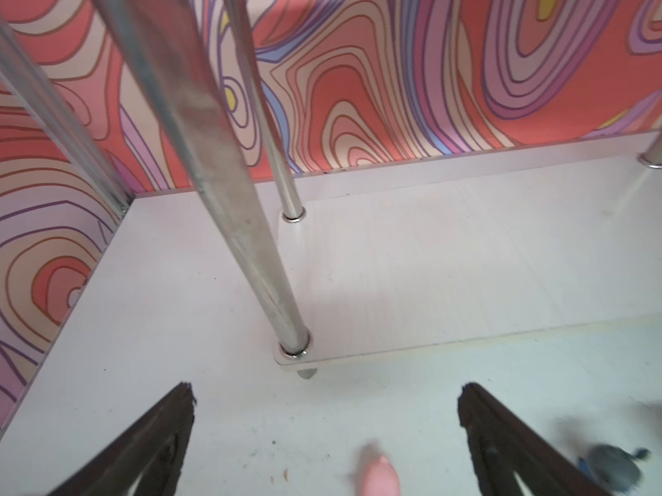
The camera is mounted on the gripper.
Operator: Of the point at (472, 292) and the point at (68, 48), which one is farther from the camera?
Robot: point at (68, 48)
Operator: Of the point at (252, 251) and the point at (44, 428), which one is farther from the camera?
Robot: point at (44, 428)
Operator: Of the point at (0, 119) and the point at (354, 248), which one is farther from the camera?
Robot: point at (0, 119)
